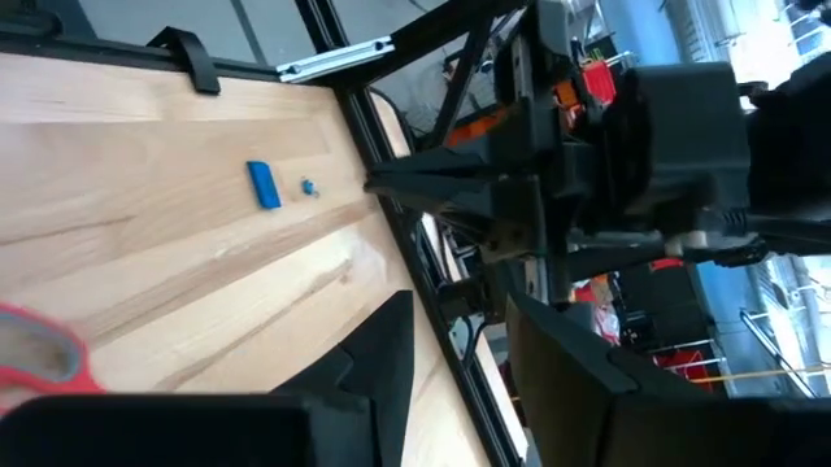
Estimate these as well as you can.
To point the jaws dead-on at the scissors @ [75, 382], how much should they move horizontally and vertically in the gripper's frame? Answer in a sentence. To line the gripper up with the scissors @ [75, 382] in its own frame, it should move 7.9 inches left and 4.0 inches down.
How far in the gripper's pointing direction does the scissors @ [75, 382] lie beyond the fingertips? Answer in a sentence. Along where the gripper points, the separation between its tips and the scissors @ [75, 382] is 3.5 inches.
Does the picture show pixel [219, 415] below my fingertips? Yes.
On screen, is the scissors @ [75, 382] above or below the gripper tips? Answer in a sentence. The scissors @ [75, 382] appears below the gripper tips in the picture.
